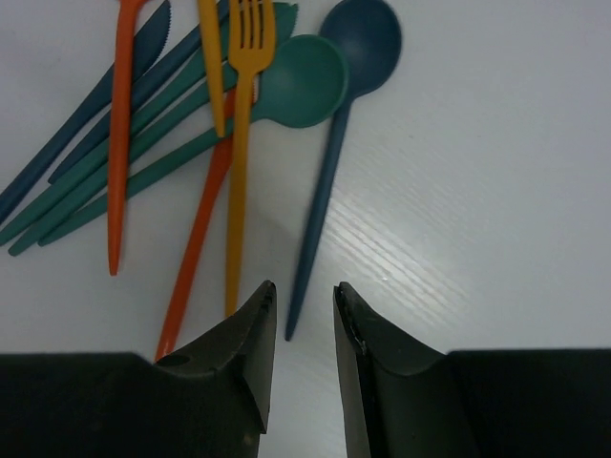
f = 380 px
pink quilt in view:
NO
teal spoon position in the image:
(301, 80)
point (260, 135) to point (20, 309) dist:
6.0 inches
